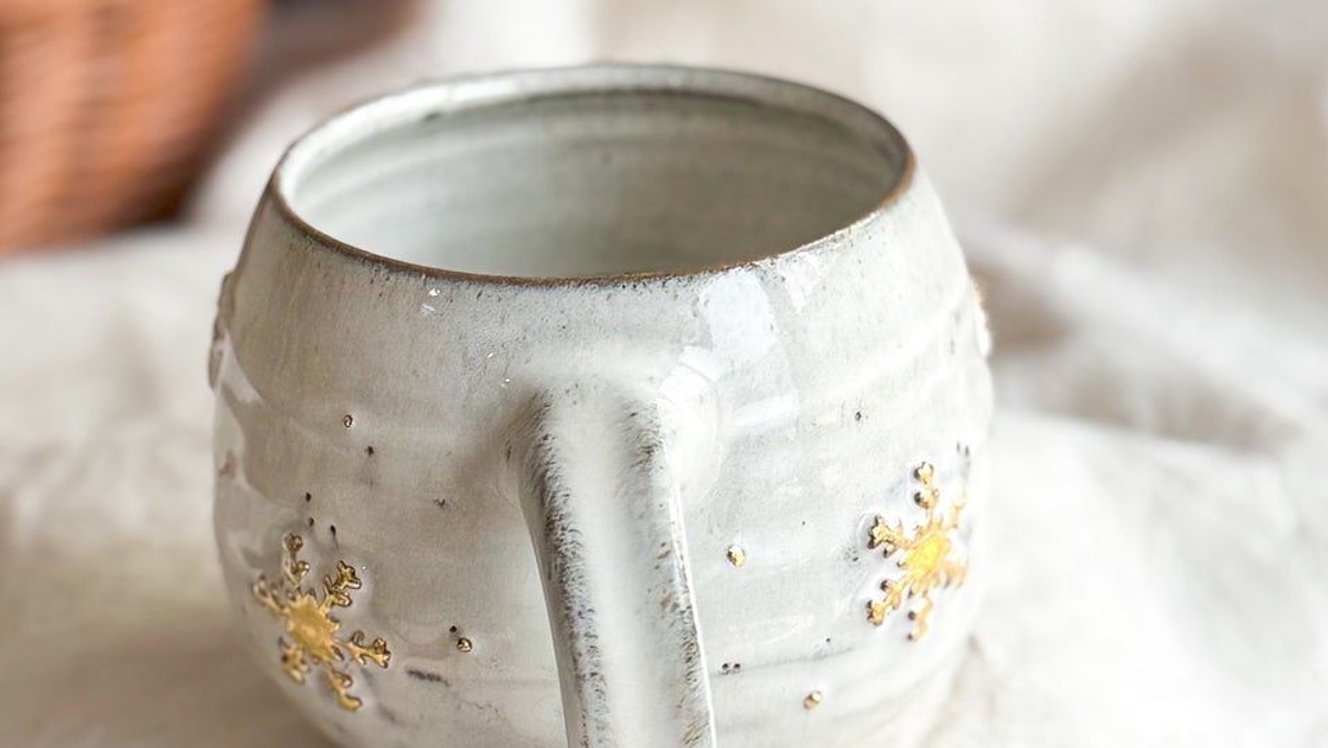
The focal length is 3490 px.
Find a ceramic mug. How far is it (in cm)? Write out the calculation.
Location: (603, 439)
Edges: (217, 439), (983, 439)
Size in the image = 983 - 217 = 766 px
Physical size ≈ 9.3 cm
Depth = focal length · physical size / size in the image = 3490 · 9.3 / 766 = 42.4 cm
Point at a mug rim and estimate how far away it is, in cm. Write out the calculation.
Location: (572, 87)
Edges: (277, 165), (911, 146)
Size in the image = √((911 - 277)² + (165 - 146)²) = 634 px
Physical size ≈ 8.7 cm
Depth = focal length · physical size / size in the image = 3490 · 8.7 / 634 = 47.9 cm
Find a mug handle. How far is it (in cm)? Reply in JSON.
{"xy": [620, 610], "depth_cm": 39.9}
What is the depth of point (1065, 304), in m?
0.61
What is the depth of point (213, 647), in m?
0.50
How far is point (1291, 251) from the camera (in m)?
0.68
